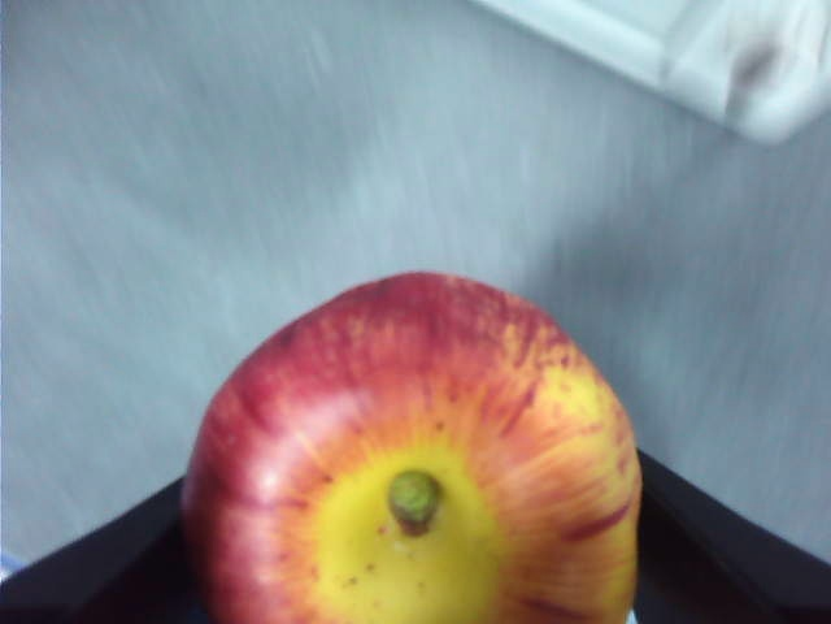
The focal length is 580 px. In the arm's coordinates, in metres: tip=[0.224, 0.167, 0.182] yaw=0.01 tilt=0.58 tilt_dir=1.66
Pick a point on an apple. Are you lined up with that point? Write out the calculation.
Apple: at (416, 454)
Going straight down, the gripper lands at: (430, 450)
Error right in the image ≈ 0.000 m
Error up in the image ≈ 0.001 m
Image right, in the arm's axes = (cos(yaw), sin(yaw)) = (cos(0.01), sin(0.01)) = (1.000, 0.010)
Image up, in the arm's axes = (-sin(yaw), cos(yaw)) = (-0.010, 1.000)
Move = error right * image right + error up * image up = 0.000 * (1.000, 0.010) + 0.001 * (-0.010, 1.000) = (0.000, 0.001) m
Goal = tip + move = (0.224, 0.167) + (0.000, 0.001) = (0.224, 0.168) m
Length of the move = sqrt(0.000^2 + 0.001^2) = 0.001 m
Lined up (within 0.02 m)? 0.001 < 0.02, so yes
